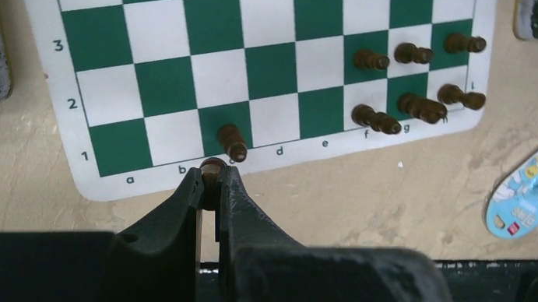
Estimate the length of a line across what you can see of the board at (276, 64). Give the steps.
Physical size ~ 33.7 cm
Endpoints: (42, 64), (488, 64)
Size in the image = 488 - 42 = 446 px
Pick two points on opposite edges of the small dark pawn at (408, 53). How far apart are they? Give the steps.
Physical size ~ 2.7 cm
Endpoints: (395, 53), (433, 53)
Size in the image = 433 - 395 = 38 px
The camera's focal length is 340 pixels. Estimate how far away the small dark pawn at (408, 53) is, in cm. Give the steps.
Depth = focal length * physical size / size in the image = 340 * 2.7 / 38 = 24.2 cm
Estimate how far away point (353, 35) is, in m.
0.24
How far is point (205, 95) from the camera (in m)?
0.23
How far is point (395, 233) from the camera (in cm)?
30.8
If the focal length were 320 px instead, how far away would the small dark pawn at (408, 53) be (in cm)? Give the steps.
Depth = focal length * physical size / size in the image = 320 * 2.7 / 38 = 22.7 cm
